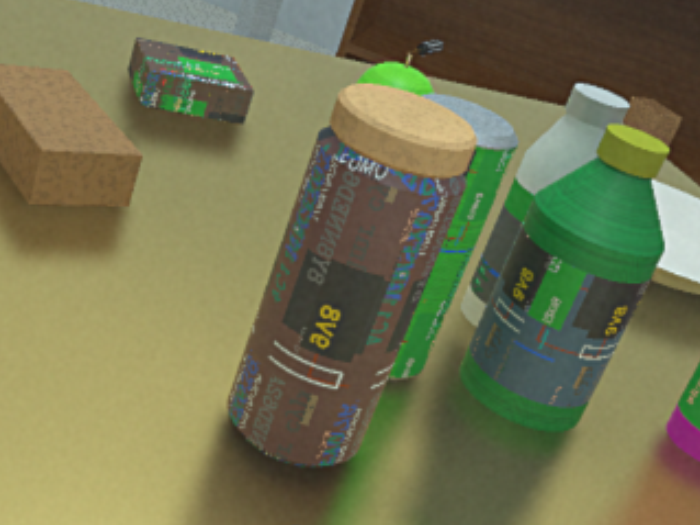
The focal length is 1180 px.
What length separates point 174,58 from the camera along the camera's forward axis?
2.709 ft

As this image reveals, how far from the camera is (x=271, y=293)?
1.561 ft

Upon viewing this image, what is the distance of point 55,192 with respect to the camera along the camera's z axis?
62.3cm

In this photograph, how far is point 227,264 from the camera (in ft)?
2.081

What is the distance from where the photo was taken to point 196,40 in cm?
97.1

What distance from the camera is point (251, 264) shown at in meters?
0.644
